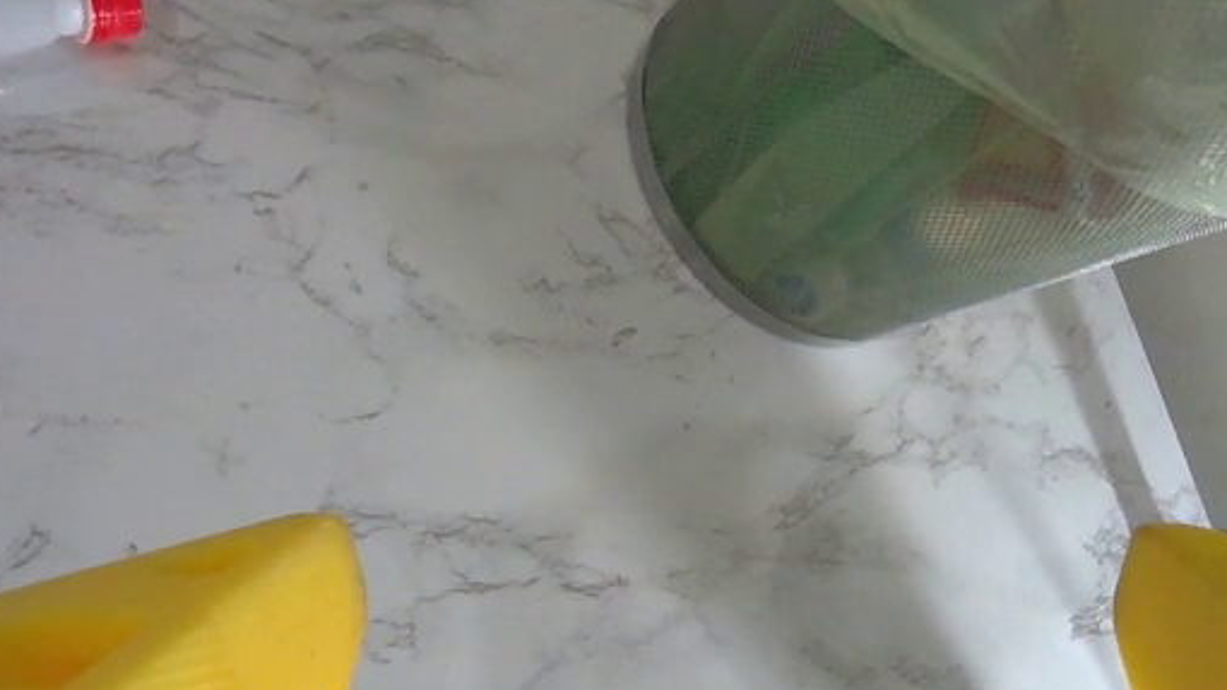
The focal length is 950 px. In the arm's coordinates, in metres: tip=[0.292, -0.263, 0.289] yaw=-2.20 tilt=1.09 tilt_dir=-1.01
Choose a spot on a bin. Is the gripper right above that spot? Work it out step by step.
Bin: at (975, 114)
Going straight down, the gripper lands at: (240, 670)
Offset right in the picture ≈ 0.172 m
Offset up in the picture ≈ 0.186 m
Picture right, in the arm's axes = (cos(yaw), sin(yaw)) = (cos(-2.20), sin(-2.20)) = (-0.589, -0.808)
Picture up, in the arm's axes = (-sin(yaw), cos(yaw)) = (0.808, -0.589)
Move = offset right · picture right + offset up · picture up = 0.172 · (-0.589, -0.808) + 0.186 · (0.808, -0.589) = (0.049, -0.249) m
Target = tip + move = (0.292, -0.263) + (0.049, -0.249) = (0.341, -0.512) m
Distance to move = √(0.049² + (-0.249)²) = 0.254 m
Lined up (within 0.02 m)? 0.254 ≥ 0.02, so no
